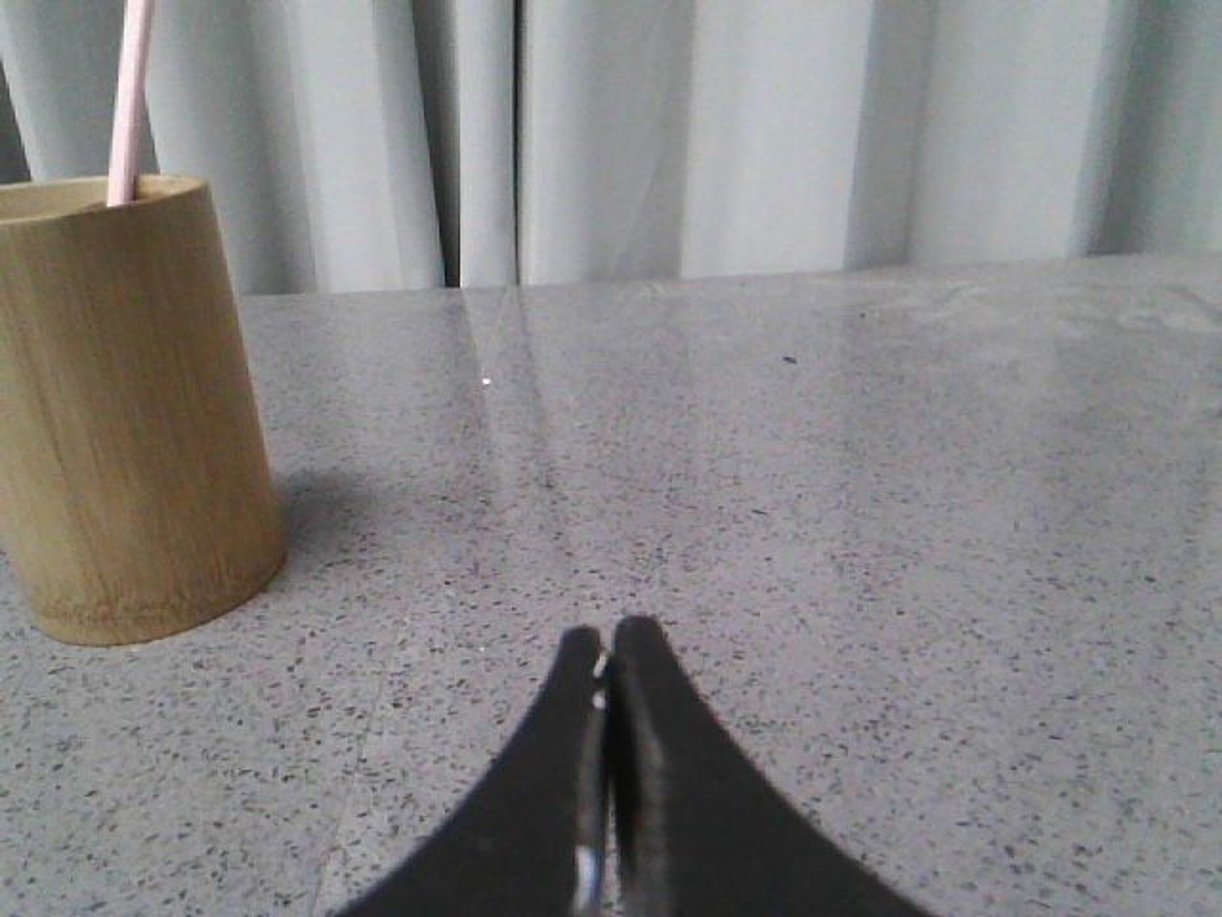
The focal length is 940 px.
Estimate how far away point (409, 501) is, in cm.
36.8
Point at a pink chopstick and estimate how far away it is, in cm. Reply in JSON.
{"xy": [138, 56], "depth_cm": 31.2}
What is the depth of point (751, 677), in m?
0.260
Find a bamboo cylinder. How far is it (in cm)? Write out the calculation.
Pixel: (142, 530)
Opposite edges: (113, 209), (150, 637)
Apparent span = √((150 - 113)² + (637 - 209)²) = 430 px
Actual span ≈ 12.6 cm
Distance = focal length · actual span / apparent span = 940 · 12.6 / 430 = 27.5 cm
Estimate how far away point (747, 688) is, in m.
0.256
